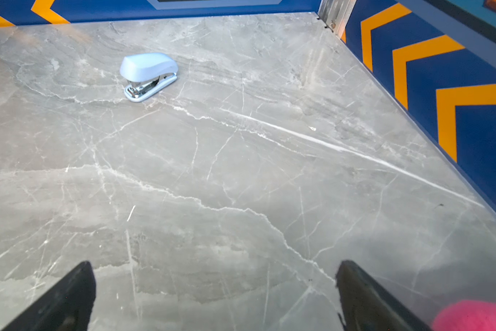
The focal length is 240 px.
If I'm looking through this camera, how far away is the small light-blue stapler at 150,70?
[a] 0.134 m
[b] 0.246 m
b
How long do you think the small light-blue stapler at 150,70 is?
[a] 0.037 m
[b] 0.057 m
b
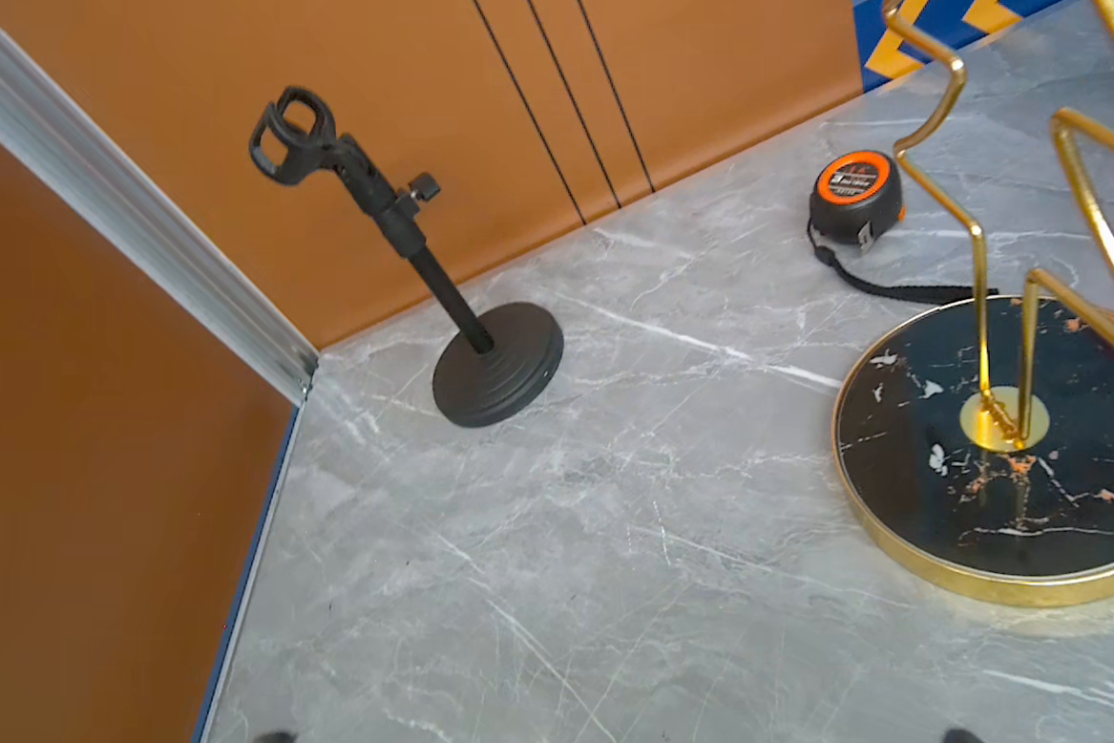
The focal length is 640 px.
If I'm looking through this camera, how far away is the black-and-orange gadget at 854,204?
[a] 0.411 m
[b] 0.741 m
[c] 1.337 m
a
